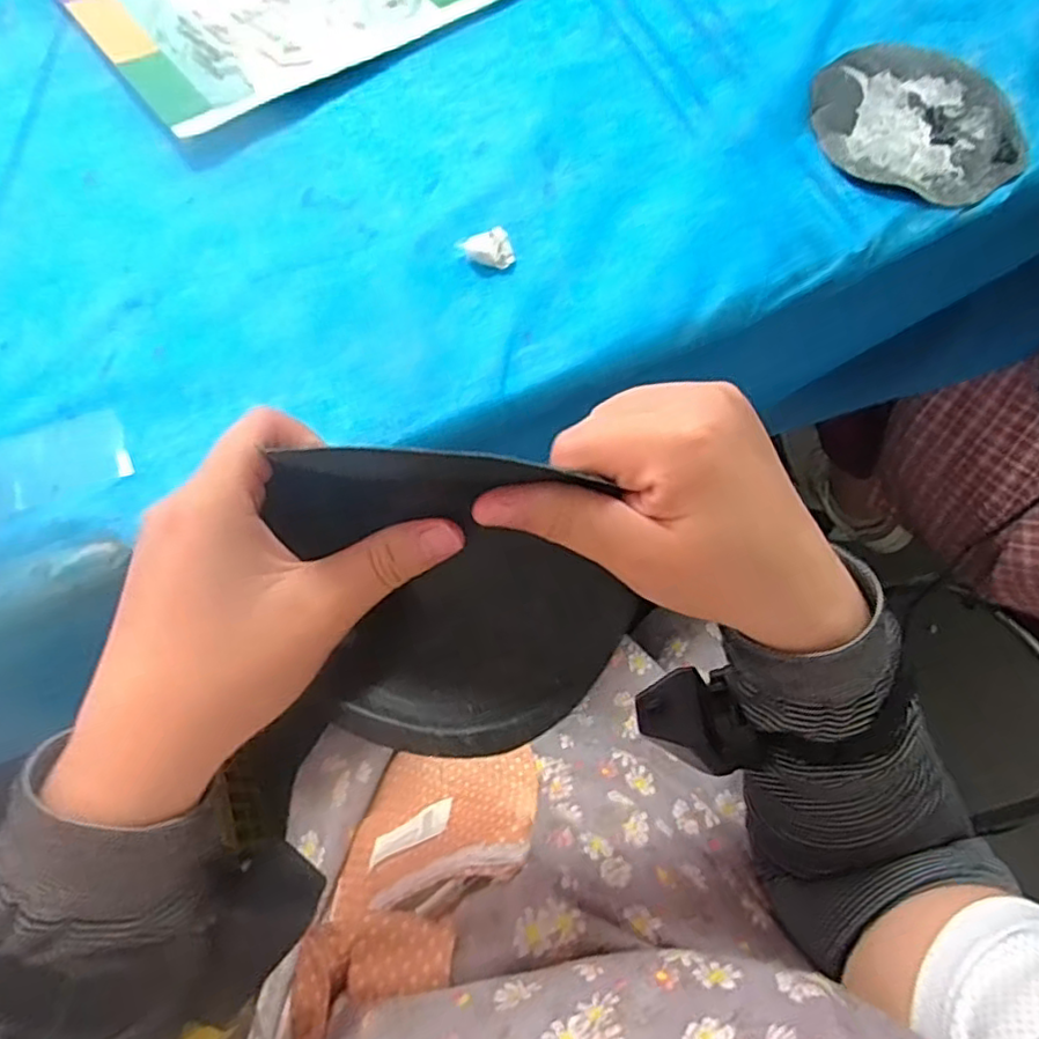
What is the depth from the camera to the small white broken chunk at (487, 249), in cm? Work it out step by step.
Opposite edges: (467, 260), (512, 244)
Real size parallel to the image plane: about 2.8 cm
Size in pixels = sqrt((512 - 467)^2 + (260 - 244)^2) = 48 px
Focal length: about 710 px
Depth = focal length * real size / size in pixels = 710 * 2.8 / 48 = 41.4 cm
